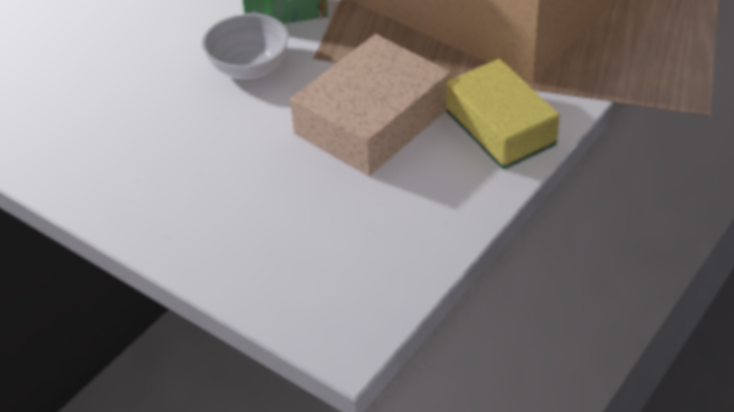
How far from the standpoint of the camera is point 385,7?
1250mm

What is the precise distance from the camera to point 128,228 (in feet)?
3.49

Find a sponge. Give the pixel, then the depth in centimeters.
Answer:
[501, 113], 108.8 centimeters

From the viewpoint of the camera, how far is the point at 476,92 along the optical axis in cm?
111.0

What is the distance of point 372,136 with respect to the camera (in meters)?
1.07

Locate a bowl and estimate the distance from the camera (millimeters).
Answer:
[244, 46], 1224 millimeters

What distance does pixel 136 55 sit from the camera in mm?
1230

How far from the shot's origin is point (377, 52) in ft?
3.76

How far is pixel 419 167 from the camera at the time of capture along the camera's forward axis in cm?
110.2

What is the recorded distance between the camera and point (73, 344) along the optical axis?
79.83 inches

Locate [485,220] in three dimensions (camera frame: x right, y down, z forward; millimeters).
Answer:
(105, 13, 1052)

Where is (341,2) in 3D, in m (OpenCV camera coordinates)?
(-0.027, -0.220, 1.279)
